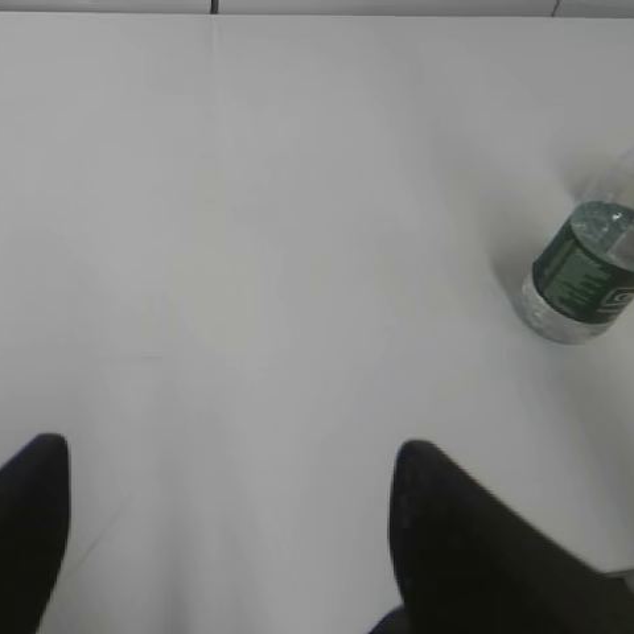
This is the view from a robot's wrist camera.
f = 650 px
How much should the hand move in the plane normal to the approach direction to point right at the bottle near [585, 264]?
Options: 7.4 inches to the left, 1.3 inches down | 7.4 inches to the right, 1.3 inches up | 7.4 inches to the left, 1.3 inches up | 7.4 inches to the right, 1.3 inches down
7.4 inches to the right, 1.3 inches down
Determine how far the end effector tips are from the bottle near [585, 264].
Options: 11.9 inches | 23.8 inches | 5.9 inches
11.9 inches
